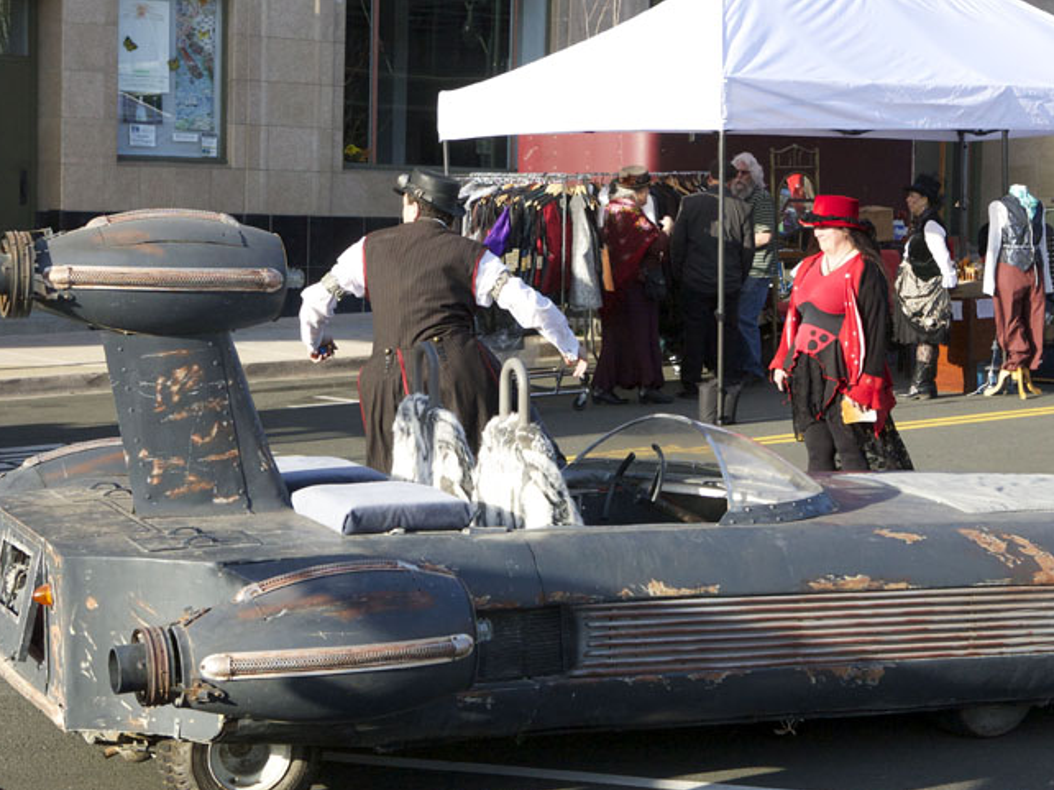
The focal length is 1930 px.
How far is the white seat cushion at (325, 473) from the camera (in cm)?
622.3
